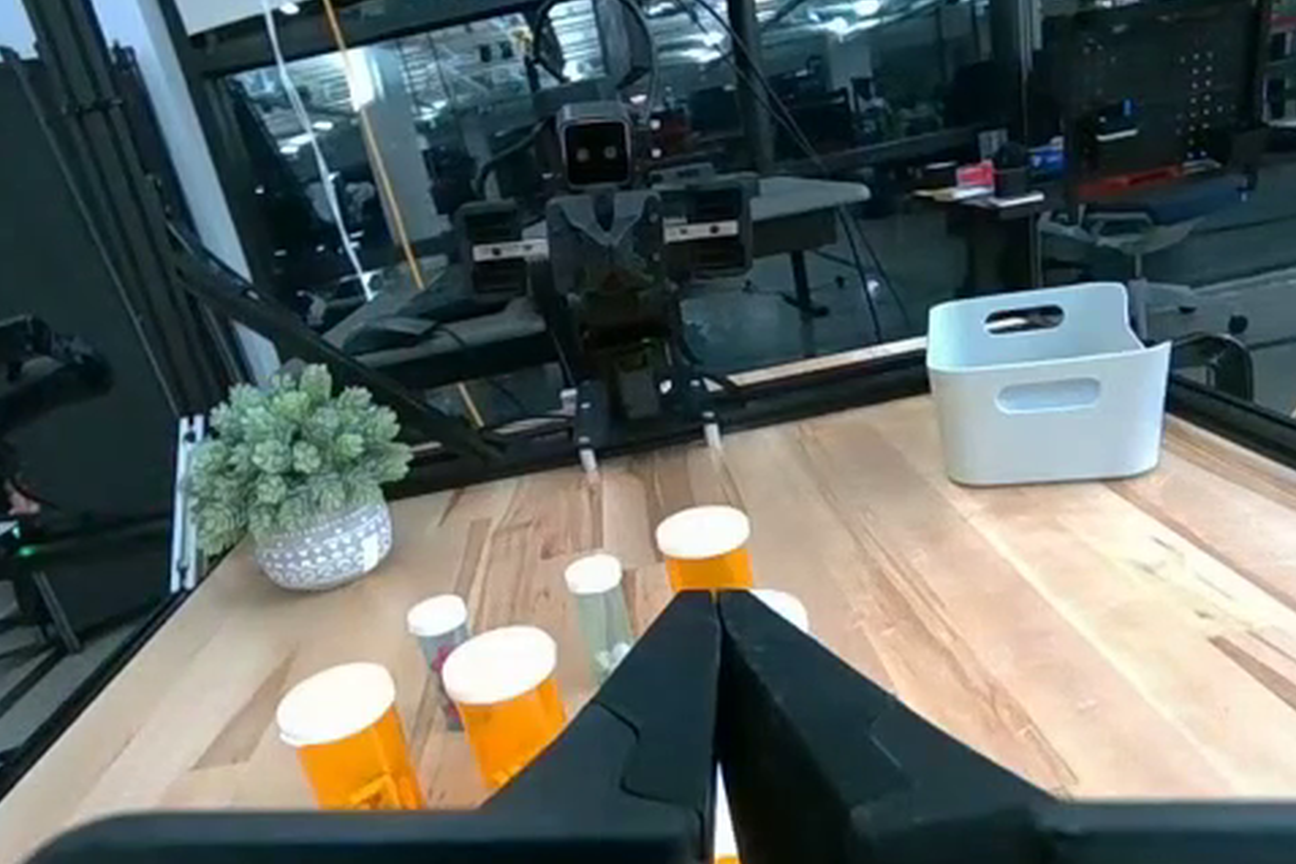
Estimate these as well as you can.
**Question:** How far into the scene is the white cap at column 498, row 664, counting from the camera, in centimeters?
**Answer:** About 35.2 cm

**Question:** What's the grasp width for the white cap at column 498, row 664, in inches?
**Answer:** About 1.8 in

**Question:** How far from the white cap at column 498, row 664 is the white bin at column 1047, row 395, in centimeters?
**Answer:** About 36.7 cm

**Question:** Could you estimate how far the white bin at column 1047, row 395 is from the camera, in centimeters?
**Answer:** About 52.7 cm

